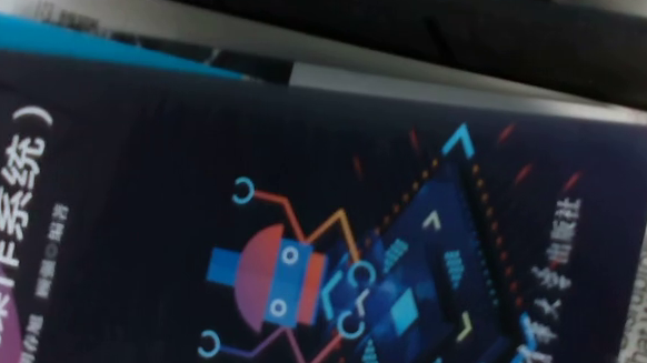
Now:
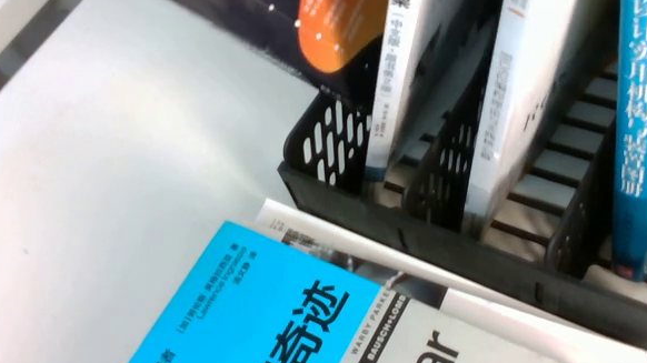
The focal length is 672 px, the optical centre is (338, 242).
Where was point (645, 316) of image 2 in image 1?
[630, 44]
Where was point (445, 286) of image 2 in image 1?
[289, 61]
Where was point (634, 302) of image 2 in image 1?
[604, 17]
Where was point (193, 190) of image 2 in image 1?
out of view
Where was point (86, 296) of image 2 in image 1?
out of view
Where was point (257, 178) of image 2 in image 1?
out of view
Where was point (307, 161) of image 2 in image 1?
out of view
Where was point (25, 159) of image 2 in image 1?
out of view
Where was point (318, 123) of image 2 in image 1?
out of view
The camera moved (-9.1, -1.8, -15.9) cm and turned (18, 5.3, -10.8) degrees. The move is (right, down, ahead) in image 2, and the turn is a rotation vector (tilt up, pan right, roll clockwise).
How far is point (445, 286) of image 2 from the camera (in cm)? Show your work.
Same point in image 1: (289, 61)
Lens distortion: small
Without the rotation = (289, 61) rotated by (-18, -5.3, 10.8) degrees = (243, 263)
Parallax in x = 243 - 445 = -202 px
Pixels from centre = 243 - 338 = -95 px
Depth = (focal length · move right - pixels from centre · move ahead) / parallax = (672 · (-9.1) - (-95) · (-15.9)) / (-202) = (-6115.2 - 1510.5) / (-202) = -7625.7 / (-202) = 37.8 cm
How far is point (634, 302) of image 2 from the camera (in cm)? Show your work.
Same point in image 1: (604, 17)
Lens distortion: small
Without the rotation = (604, 17) rotated by (-18, -5.3, 10.8) degrees = (540, 282)
Parallax in x = 540 - 634 = -94 px
Pixels from centre = 540 - 338 = 202 px
Depth = (focal length · move right - pixels from centre · move ahead) / parallax = (672 · (-9.1) - 202 · (-15.9)) / (-94) = (-6115.2 - (-3211.8)) / (-94) = -2903.4 / (-94) = 30.9 cm
